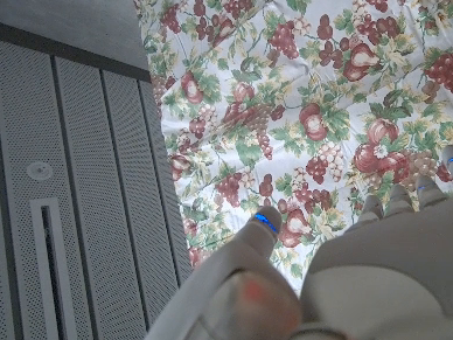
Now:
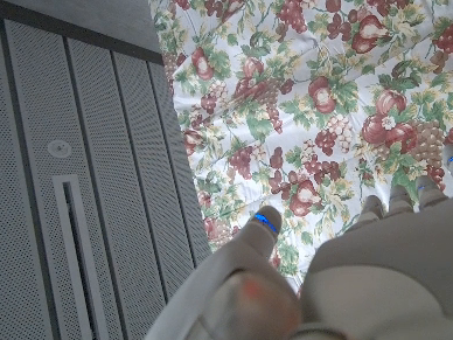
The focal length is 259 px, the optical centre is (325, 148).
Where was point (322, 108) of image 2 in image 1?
[313, 135]
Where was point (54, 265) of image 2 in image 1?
[26, 297]
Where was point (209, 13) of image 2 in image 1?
[200, 37]
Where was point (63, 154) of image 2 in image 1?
[43, 177]
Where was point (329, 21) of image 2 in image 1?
[321, 48]
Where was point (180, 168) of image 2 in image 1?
[168, 192]
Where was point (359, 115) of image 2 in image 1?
[350, 143]
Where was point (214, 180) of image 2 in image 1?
[200, 207]
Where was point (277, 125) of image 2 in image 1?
[267, 152]
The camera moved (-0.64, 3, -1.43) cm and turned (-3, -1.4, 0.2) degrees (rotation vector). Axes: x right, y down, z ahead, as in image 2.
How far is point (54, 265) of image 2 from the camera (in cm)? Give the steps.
Match in image 1: (26, 297)
Lens distortion: small, but non-square pixels can throw off triangulation
Estimated depth ≈ 96.0 cm
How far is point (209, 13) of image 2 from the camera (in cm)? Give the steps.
Match in image 1: (200, 37)
Lens distortion: small, but non-square pixels can throw off triangulation
Estimated depth ≈ 79.7 cm
